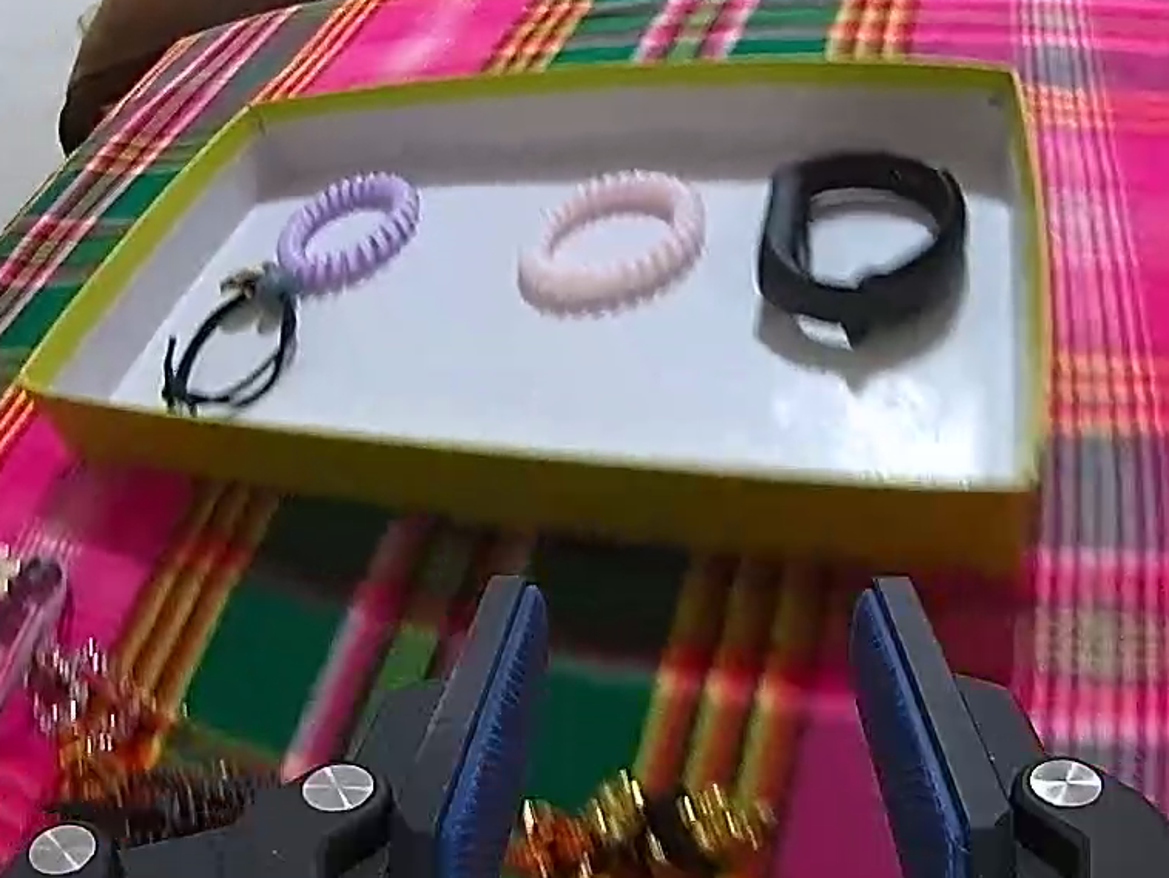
Question: Which direction, left or right, would you tug the black wristband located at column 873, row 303 to get it nearer the middle of the image?
Answer: left

Question: To slide the black wristband toward the centre of the photo, which side of it should you push on, left or right?
Answer: right

